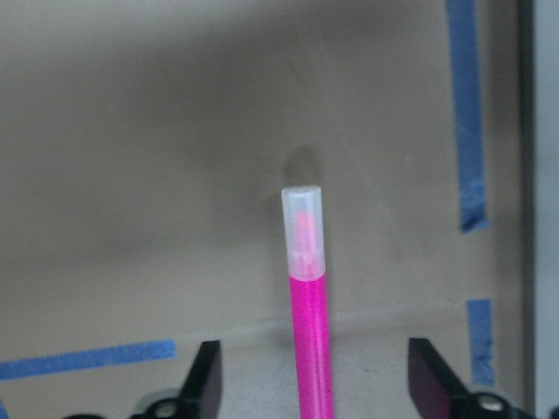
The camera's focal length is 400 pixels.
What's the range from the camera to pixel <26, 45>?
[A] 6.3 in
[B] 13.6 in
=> A
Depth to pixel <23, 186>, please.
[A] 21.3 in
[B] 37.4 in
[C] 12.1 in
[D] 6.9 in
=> D
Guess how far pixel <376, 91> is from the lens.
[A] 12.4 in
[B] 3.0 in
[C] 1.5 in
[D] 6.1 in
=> D
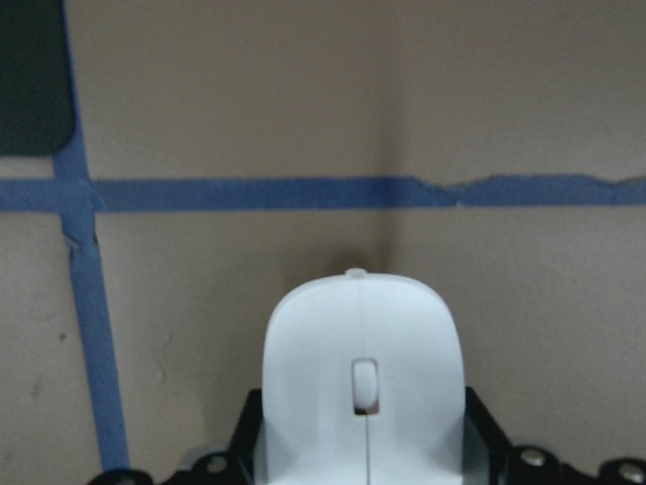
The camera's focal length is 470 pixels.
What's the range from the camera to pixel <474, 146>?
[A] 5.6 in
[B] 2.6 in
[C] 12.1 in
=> A
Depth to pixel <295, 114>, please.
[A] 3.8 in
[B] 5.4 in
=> B
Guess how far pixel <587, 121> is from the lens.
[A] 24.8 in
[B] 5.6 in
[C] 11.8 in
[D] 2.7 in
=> B
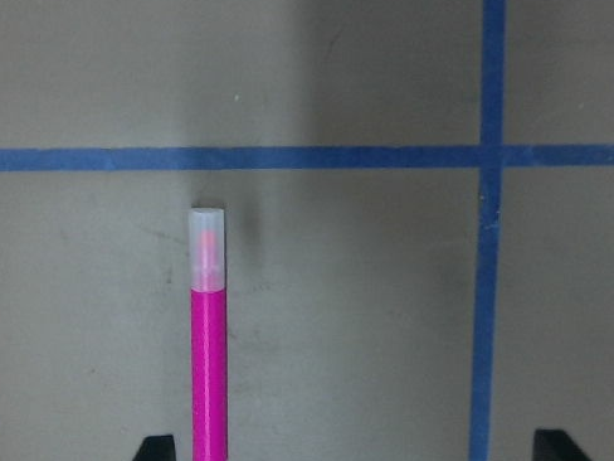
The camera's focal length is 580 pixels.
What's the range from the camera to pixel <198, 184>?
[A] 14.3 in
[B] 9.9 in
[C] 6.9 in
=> B
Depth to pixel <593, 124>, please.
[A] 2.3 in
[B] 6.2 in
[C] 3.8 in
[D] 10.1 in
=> D
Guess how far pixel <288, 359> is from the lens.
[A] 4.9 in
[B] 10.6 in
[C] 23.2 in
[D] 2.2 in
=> B
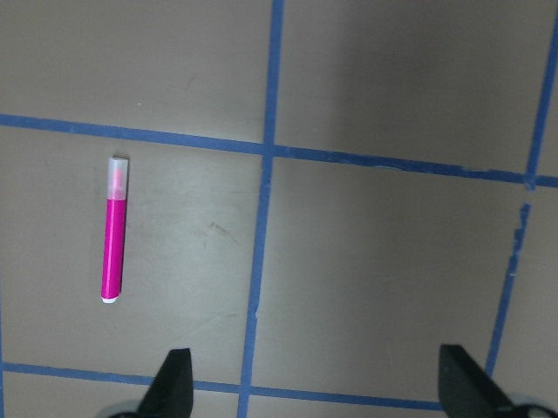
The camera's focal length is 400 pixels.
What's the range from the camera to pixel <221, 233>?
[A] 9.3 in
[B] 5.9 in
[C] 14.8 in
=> C
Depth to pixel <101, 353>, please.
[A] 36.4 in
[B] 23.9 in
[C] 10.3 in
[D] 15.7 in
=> D
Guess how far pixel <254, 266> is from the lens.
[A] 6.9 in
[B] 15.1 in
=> B
